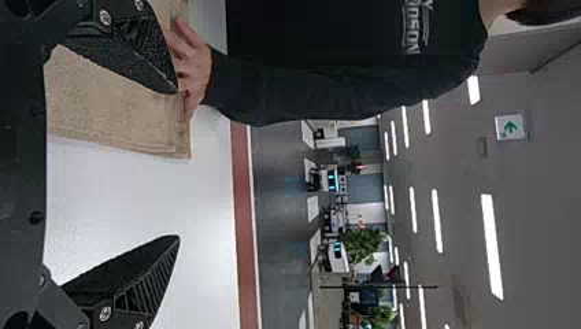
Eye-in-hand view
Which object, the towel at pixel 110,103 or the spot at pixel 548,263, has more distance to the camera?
Farther: the spot at pixel 548,263
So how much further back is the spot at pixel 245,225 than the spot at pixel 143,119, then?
The spot at pixel 245,225 is farther by 2.53 m.
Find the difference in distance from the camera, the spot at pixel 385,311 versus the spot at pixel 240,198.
7.66 m.
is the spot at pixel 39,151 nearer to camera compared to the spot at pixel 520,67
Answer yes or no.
yes
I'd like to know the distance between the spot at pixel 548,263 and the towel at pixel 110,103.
Just about 3.51 m.
